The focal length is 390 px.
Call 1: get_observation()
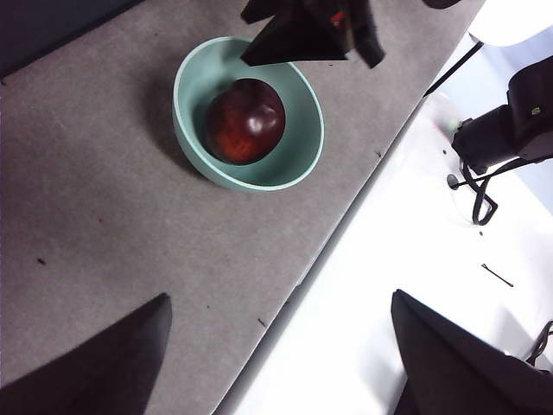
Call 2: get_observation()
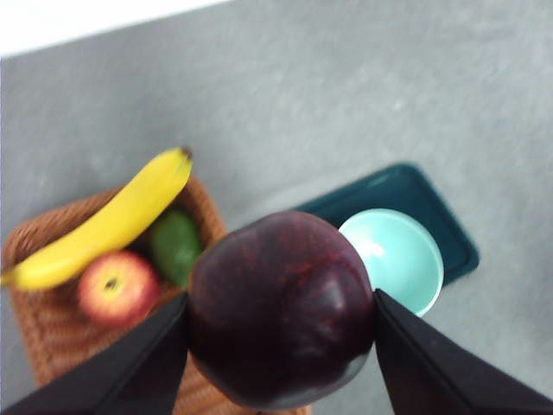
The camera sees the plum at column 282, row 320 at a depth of 95 millimetres.
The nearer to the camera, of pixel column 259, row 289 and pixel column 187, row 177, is pixel column 259, row 289.
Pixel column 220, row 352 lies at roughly 98 millimetres from the camera.
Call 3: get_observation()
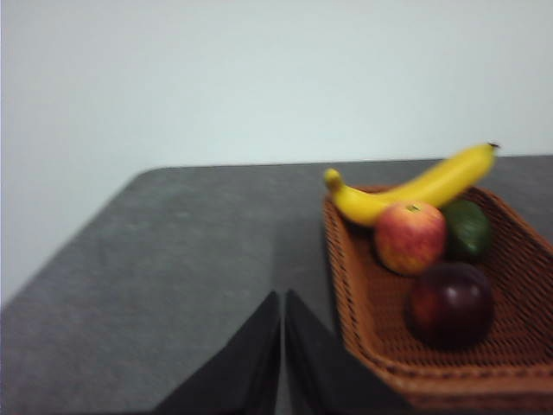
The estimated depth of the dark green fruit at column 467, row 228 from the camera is 392 millimetres.
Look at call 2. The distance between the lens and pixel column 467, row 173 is 538 millimetres.
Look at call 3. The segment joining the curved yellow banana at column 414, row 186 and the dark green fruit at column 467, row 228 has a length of 75 millimetres.
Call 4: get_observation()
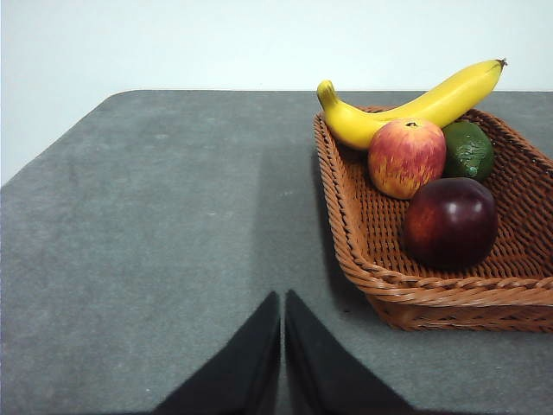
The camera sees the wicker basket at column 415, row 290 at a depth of 206 millimetres.
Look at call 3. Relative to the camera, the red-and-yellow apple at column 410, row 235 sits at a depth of 369 millimetres.
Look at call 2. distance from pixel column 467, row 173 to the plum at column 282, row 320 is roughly 515 millimetres
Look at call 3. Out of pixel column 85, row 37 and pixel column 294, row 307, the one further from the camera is pixel column 85, row 37.
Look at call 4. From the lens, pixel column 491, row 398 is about 219 millimetres away.
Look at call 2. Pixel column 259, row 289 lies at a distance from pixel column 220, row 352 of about 18 millimetres.
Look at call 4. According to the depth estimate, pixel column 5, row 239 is 336 millimetres from the camera.
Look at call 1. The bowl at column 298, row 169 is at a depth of 301 millimetres.
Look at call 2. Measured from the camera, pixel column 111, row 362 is 83 millimetres away.
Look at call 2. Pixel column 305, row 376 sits 96 millimetres from the camera.
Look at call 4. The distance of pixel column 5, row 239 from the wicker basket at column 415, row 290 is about 333 millimetres.
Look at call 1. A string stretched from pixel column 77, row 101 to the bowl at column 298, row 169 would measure 166 millimetres.
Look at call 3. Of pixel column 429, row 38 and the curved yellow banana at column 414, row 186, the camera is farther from pixel column 429, row 38.
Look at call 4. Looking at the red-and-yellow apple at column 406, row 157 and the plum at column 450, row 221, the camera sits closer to the plum.
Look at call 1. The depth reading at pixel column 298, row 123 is 324 millimetres.
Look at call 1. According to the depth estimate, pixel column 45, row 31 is 278 millimetres from the camera.
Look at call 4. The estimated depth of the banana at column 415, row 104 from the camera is 407 millimetres.
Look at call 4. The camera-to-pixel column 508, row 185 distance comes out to 357 millimetres.
